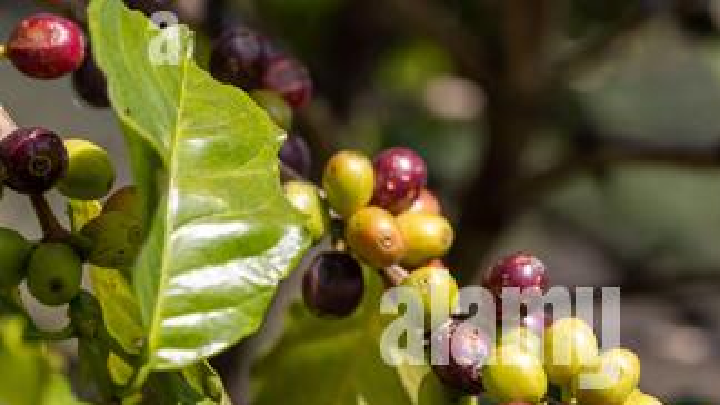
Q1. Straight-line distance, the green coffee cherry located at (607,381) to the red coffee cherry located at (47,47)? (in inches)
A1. Roughly 5.2 in

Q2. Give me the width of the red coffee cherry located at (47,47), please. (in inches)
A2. Roughly 0.5 in

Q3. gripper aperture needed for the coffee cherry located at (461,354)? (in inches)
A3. Roughly 0.4 in

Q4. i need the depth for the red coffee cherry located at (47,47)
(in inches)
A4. Roughly 18.6 in

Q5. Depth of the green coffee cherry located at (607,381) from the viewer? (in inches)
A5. Roughly 17.6 in

